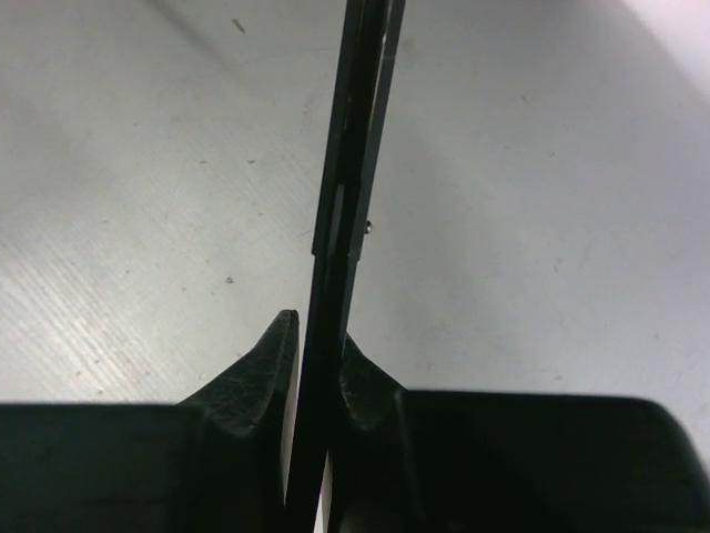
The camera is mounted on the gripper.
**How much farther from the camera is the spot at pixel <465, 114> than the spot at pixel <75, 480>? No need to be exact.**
approximately 0.35m

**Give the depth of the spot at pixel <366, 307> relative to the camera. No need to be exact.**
approximately 0.36m

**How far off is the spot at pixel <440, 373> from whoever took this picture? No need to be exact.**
approximately 0.37m

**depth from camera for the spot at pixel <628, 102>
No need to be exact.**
approximately 0.42m

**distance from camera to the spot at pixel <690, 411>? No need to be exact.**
approximately 0.42m

